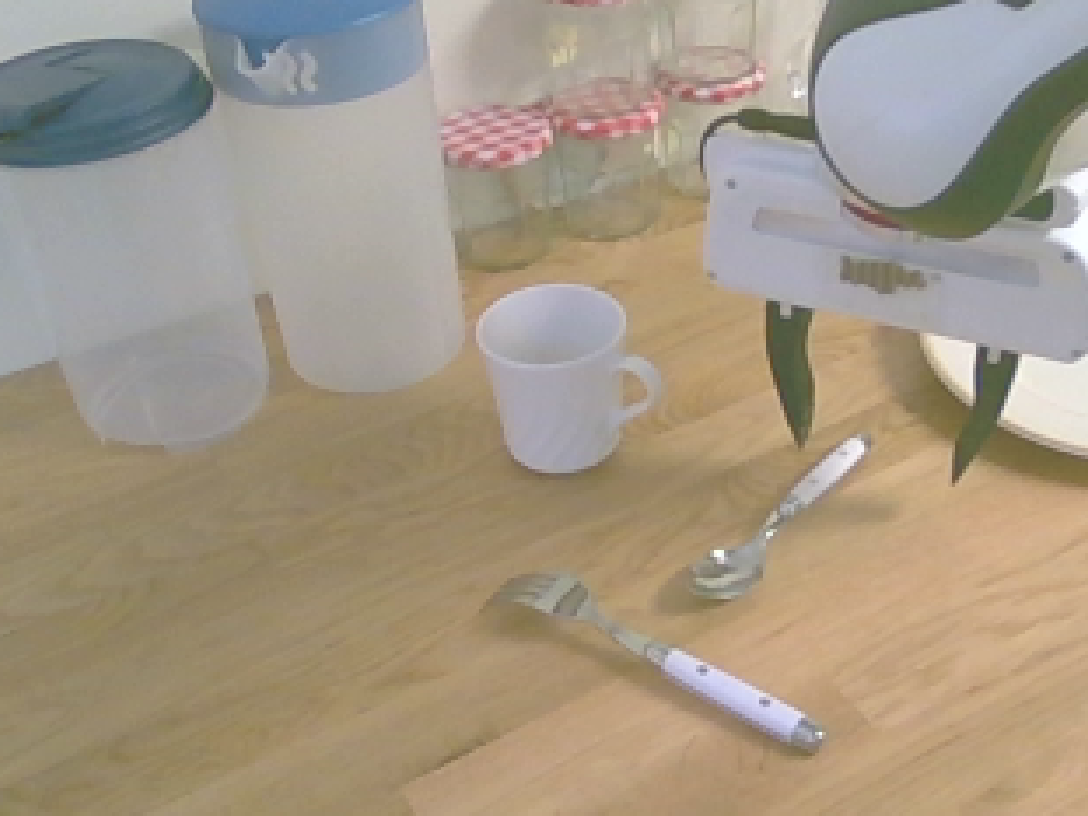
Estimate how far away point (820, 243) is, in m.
0.67
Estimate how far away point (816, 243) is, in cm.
67.4
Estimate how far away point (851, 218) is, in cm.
64.7
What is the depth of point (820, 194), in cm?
65.7
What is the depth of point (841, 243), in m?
0.67
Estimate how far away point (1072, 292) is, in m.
0.63
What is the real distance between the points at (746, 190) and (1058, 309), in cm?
16.0
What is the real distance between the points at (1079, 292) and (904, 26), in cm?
21.2
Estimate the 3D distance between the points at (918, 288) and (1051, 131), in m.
0.22
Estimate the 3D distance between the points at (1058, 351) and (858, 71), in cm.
23.3
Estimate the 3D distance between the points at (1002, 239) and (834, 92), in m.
0.17
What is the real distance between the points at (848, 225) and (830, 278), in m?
0.03
